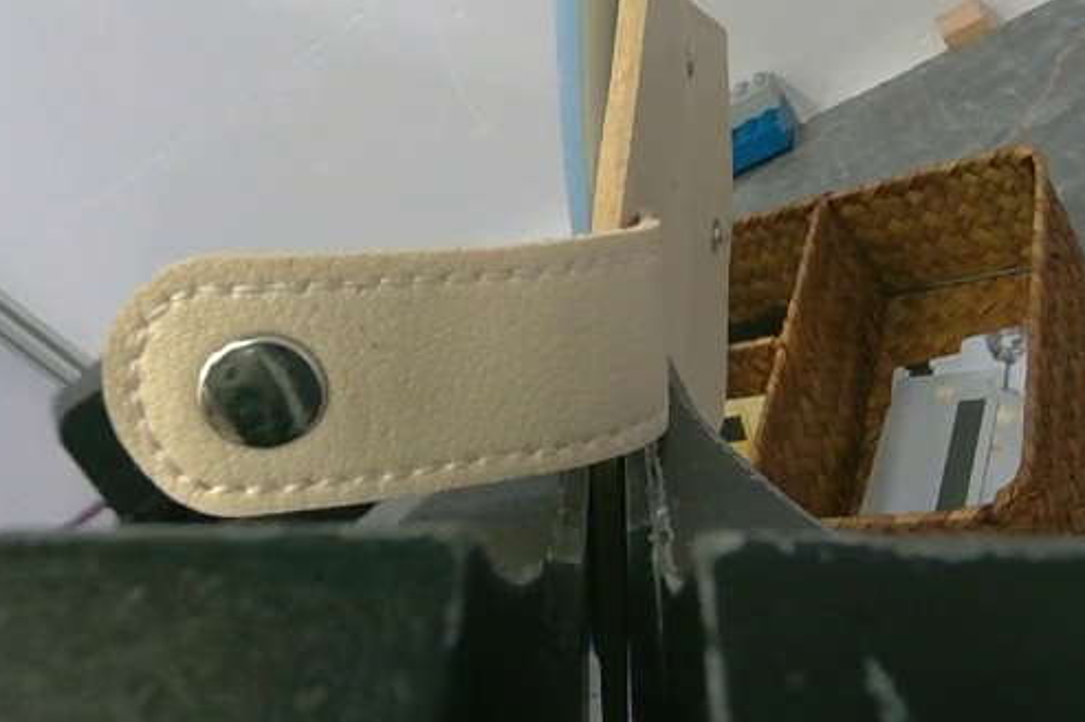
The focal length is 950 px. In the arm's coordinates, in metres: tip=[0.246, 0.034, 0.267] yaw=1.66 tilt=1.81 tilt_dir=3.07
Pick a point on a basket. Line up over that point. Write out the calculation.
Basket: pixel (896, 267)
Spot straight below the gripper: below the image
Gap right in the image ≈ 0.013 m
Gap up in the image ≈ 0.287 m
Image right, in the arm's axes = (cos(yaw), sin(yaw)) = (cos(1.66), sin(1.66)) = (-0.089, 0.996)
Image up, in the arm's axes = (-sin(yaw), cos(yaw)) = (-0.996, -0.089)
Move = gap right × image right + gap up × image up = 0.013 × (-0.089, 0.996) + 0.287 × (-0.996, -0.089) = (-0.287, -0.013) m
Target = tip + move = (0.246, 0.034) + (-0.287, -0.013) = (-0.041, 0.021) m
Distance to move = √((-0.287)² + (-0.013)²) = 0.287 m
Already lined up (within 0.02 m)? 0.287 ≥ 0.02, so no
